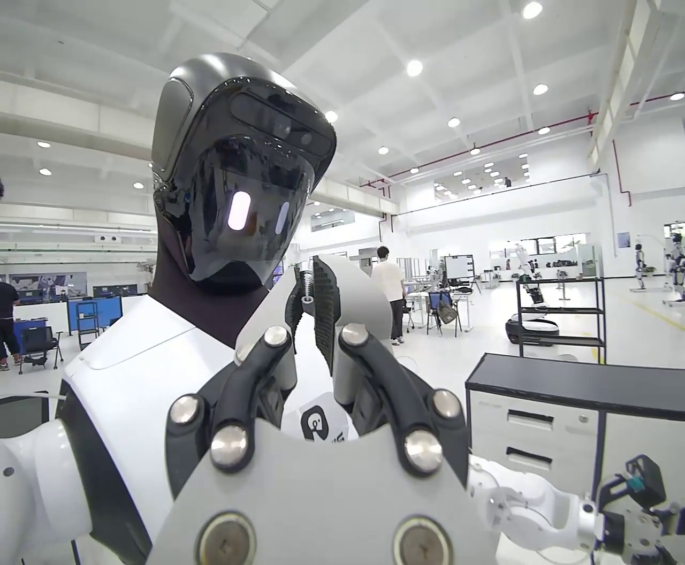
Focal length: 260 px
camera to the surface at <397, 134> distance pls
The surface at <397, 134> sits about 5.01m away.
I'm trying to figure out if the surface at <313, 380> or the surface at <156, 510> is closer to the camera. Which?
The surface at <156, 510>, by the look of it.
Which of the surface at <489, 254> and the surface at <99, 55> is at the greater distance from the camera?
I think the surface at <489, 254>.
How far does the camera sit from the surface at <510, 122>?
Approximately 4.91m.
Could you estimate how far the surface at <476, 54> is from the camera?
The camera is 3.40m from the surface at <476, 54>.
